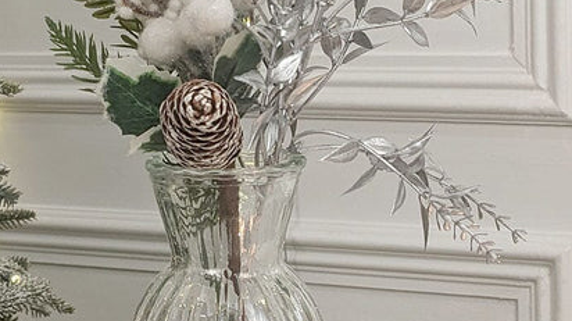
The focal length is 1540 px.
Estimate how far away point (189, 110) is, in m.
0.739
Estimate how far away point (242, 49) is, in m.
0.772
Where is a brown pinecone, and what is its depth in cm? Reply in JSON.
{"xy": [202, 125], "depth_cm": 73.9}
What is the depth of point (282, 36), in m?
0.752
